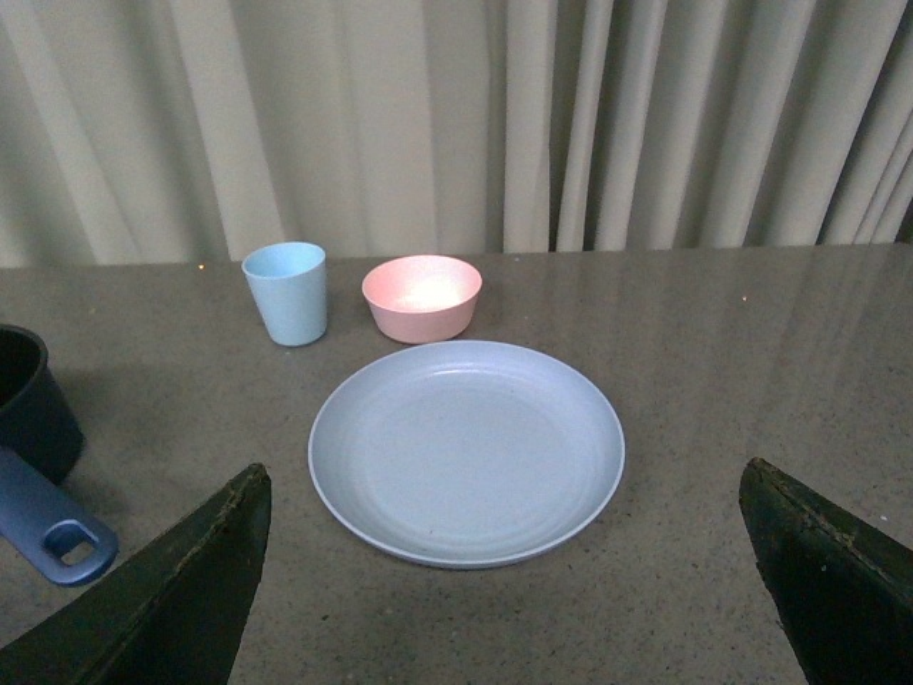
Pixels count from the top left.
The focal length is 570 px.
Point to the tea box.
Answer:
I can't see the tea box here.
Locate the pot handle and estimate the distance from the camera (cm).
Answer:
(52, 535), 27 centimetres
